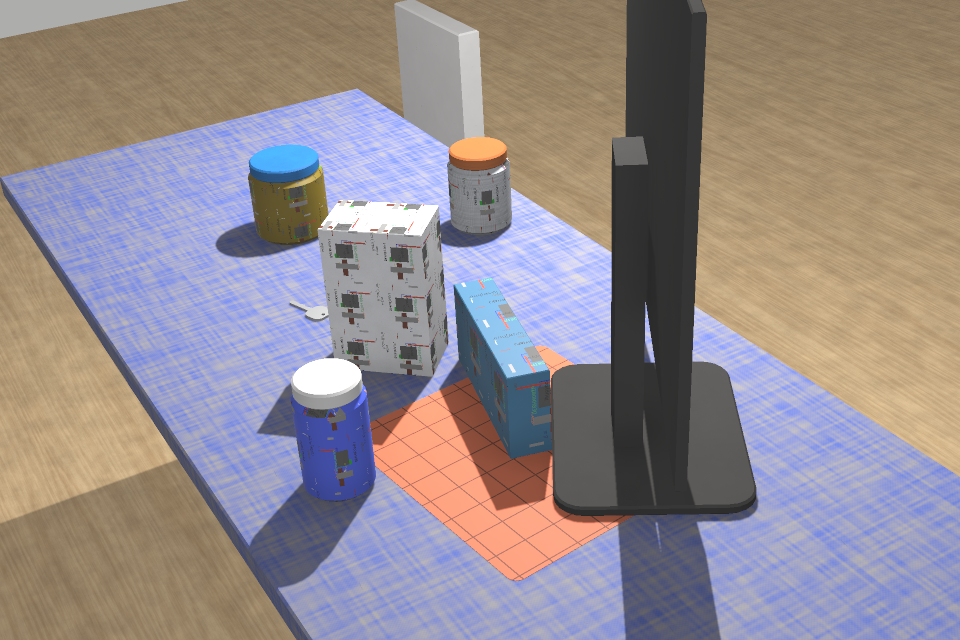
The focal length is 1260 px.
The camera's distance to the jar near [479, 186] comes out to 1.46 m.
The camera is separated from the key near [313, 312] by 1.36 m.
Measured point to point, the key near [313, 312] and the jar near [479, 186] are 0.25 m apart.
From the lens, the monitor near [660, 276] is about 0.90 m away.
Measured from the camera, the farther of the surface at [866, 303] and the surface at [515, 401] is the surface at [866, 303].
